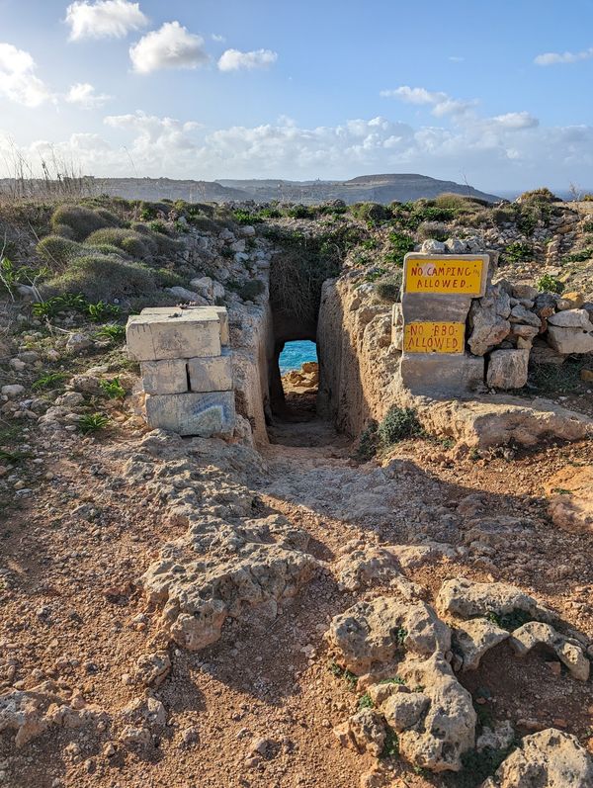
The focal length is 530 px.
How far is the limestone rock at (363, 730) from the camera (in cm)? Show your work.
Edges: (333, 732), (387, 732)
True size ≈ 30.6 cm
Size in pixels = 387 − 333 = 54 px
Distance from the camera = focal length × true size ÷ size in pixels = 530 × 30.6 ÷ 54 = 300.3 cm
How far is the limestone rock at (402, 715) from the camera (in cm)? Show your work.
Edges: (381, 706), (428, 706)
True size ≈ 27.4 cm
Size in pixels = 428 − 381 = 47 px
Distance from the camera = focal length × true size ÷ size in pixels = 530 × 27.4 ÷ 47 = 309.0 cm
